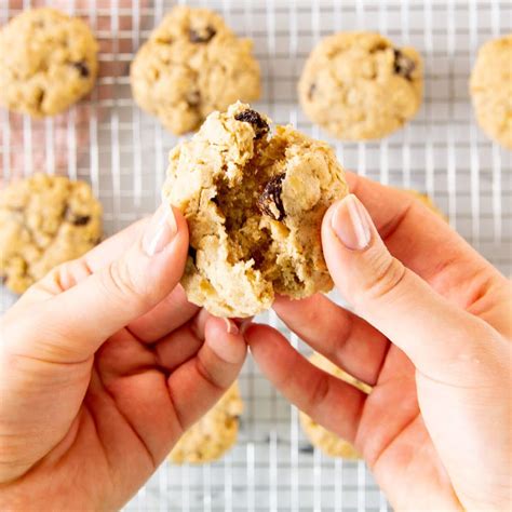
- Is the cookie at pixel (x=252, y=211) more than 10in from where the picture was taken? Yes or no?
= Yes.
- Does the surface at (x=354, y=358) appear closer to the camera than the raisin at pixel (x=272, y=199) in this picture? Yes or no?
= No.
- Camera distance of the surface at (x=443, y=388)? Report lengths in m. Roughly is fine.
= 0.36
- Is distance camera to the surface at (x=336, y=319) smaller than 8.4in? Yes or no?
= No.
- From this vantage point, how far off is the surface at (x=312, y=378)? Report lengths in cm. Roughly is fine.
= 44
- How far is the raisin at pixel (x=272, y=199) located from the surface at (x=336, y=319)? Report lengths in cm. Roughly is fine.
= 10
